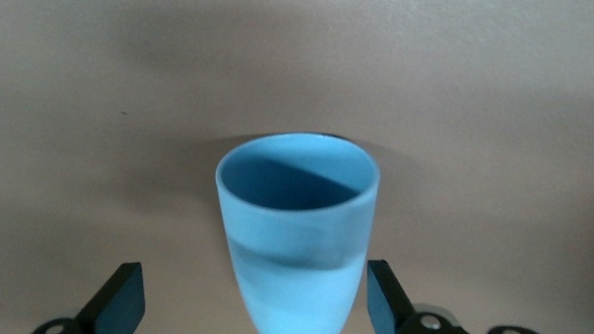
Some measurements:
| planar gripper move to the small light-blue tapered plastic cup at <297, 193> | Right by 0.021 m and up by 0.015 m. |
| depth of the small light-blue tapered plastic cup at <297, 193> | 0.226 m. |
